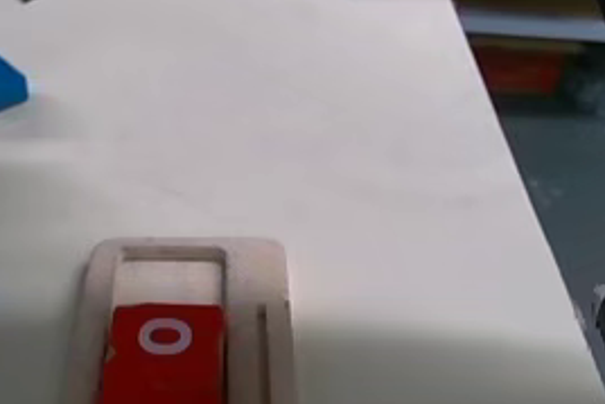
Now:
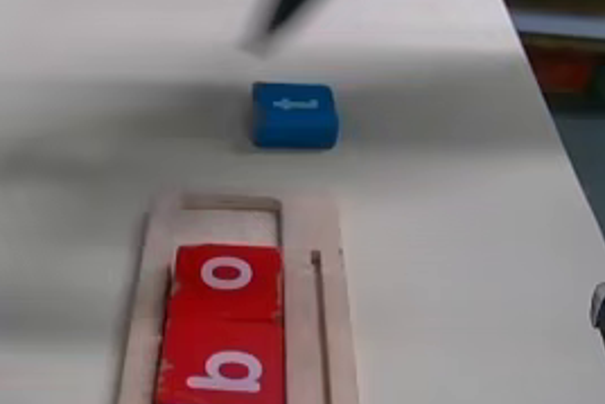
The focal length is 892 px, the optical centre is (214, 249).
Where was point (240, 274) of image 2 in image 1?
[180, 337]
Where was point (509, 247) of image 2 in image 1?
[464, 290]
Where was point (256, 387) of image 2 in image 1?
out of view
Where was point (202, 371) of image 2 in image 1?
out of view
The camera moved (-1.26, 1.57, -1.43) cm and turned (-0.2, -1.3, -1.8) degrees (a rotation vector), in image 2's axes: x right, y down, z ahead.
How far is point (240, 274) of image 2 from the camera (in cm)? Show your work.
Match in image 1: (180, 337)
Lens distortion: small
Corrected for the turn = (180, 337) rotated by (0.2, 1.3, 1.8) degrees = (198, 333)
Shift in y = 333 − 274 = 59 px
Pixels from centre = 333 − 249 = 84 px
Depth = (focal length × move down − pixels from centre × move ahead) / shift = (892 × 1.57 − 84 × (-1.43)) / 59 = (1400.44 − (-120.12)) / 59 = 1520.56 / 59 = 25.8 cm
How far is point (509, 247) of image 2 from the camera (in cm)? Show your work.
Match in image 1: (464, 290)
Lens distortion: small
Corrected for the turn = (464, 290) rotated by (0.2, 1.3, 1.8) degrees = (485, 295)
Shift in y = 295 − 247 = 48 px
Pixels from centre = 295 − 249 = 46 px
Depth = (focal length × move down − pixels from centre × move ahead) / shift = (892 × 1.57 − 46 × (-1.43)) / 48 = (1400.44 − (-65.78)) / 48 = 1466.22 / 48 = 30.5 cm
